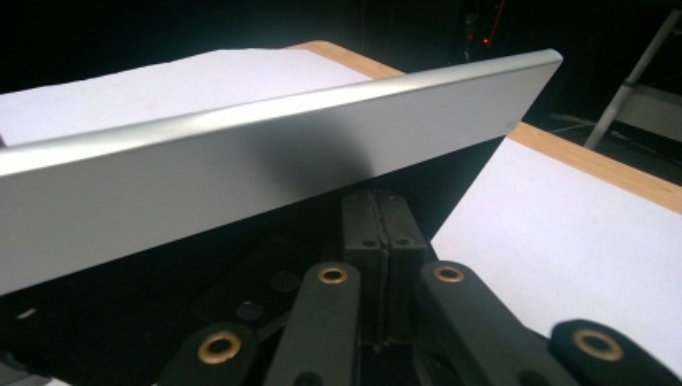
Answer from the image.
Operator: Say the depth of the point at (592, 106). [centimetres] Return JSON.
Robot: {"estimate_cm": 151.0}
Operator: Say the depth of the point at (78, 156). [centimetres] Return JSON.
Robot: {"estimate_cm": 6.7}
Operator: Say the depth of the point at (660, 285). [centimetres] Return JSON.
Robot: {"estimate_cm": 23.8}
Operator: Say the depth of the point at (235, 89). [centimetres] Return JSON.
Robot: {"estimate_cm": 40.7}
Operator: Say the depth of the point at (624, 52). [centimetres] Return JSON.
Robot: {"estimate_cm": 136.0}
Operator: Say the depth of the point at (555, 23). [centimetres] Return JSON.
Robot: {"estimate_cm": 144.5}
